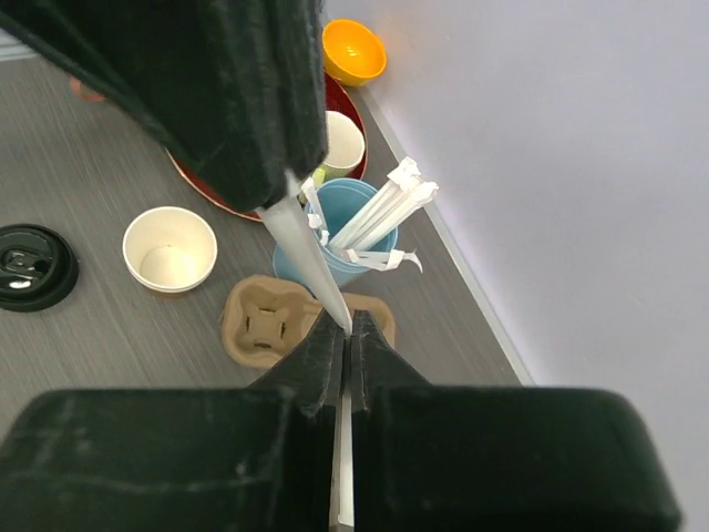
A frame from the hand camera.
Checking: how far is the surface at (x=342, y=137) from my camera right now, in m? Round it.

approx. 0.57 m

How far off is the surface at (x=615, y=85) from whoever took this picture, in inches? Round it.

approx. 19 in

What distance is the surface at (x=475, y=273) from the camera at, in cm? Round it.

approx. 73 cm

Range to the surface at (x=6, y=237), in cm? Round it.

approx. 43 cm

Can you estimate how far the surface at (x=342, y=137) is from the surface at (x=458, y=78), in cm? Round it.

approx. 20 cm

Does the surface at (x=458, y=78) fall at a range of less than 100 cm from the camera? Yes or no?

yes

